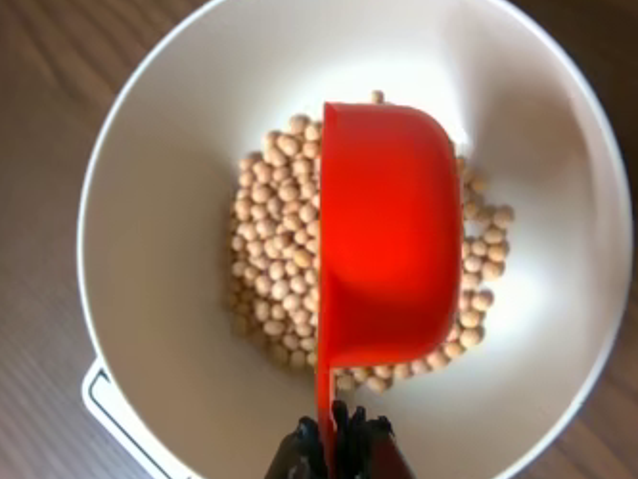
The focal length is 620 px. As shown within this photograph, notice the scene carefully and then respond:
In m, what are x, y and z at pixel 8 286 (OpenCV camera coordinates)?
(-0.170, 0.026, 0.338)

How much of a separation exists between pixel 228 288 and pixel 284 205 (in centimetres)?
4.1

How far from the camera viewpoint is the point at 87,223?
0.21 metres

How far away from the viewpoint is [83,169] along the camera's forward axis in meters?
0.33

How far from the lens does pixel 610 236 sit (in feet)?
0.54

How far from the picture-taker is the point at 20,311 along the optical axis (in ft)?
1.10

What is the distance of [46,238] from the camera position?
0.33 m

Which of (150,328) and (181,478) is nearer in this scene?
(150,328)

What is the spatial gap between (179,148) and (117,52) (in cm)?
13.1

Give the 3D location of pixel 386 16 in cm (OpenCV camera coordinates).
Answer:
(2.2, -7.2, 20.3)

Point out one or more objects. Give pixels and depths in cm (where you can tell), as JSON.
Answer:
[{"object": "bowl", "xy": [154, 163], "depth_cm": 22.3}, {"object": "scoop", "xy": [387, 242]}, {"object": "beans", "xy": [269, 250], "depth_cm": 24.5}]

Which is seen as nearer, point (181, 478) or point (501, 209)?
point (501, 209)

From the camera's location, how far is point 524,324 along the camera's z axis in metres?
0.21

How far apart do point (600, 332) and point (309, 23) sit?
0.13m

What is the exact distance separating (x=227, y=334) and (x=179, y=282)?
0.03m

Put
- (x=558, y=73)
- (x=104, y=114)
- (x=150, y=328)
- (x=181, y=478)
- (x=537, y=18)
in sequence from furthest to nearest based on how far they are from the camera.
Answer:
(x=104, y=114), (x=181, y=478), (x=537, y=18), (x=150, y=328), (x=558, y=73)

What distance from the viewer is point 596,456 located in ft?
0.82

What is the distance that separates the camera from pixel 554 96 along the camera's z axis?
17.7cm
